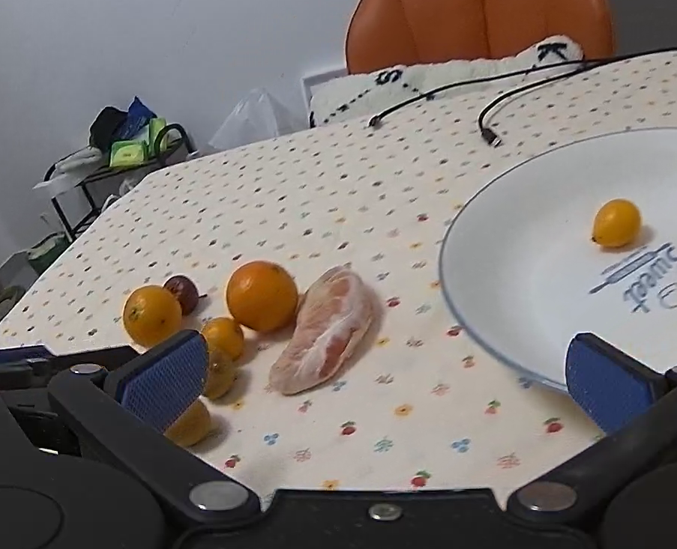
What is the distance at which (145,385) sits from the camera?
101mm

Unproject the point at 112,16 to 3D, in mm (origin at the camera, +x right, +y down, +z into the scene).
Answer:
(-868, -927, 1804)

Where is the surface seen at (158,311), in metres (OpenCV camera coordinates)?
(-0.110, 0.025, 0.332)

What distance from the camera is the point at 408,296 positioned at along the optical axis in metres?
0.31

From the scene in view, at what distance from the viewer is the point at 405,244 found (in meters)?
0.35

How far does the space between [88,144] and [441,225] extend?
7.115ft

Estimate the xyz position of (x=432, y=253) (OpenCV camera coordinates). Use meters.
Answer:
(0.056, -0.012, 0.335)

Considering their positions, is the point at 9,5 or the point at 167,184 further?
the point at 9,5

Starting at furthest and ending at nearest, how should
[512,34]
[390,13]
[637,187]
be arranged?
[390,13]
[512,34]
[637,187]

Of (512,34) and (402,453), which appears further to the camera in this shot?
(512,34)

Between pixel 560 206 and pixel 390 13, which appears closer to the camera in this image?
pixel 560 206

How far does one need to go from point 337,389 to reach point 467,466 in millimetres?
82

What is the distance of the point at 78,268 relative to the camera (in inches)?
19.91

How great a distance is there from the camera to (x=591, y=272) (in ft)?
0.86

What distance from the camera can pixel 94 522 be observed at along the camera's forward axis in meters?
0.05

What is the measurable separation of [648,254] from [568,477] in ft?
0.77

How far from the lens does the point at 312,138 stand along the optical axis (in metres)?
0.59

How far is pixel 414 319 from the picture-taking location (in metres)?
0.29

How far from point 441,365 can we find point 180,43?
1895 mm

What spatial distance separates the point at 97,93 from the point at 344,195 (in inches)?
76.63

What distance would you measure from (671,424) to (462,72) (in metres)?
0.83

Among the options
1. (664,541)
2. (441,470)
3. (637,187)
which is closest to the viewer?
(664,541)

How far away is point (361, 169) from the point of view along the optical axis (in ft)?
1.57
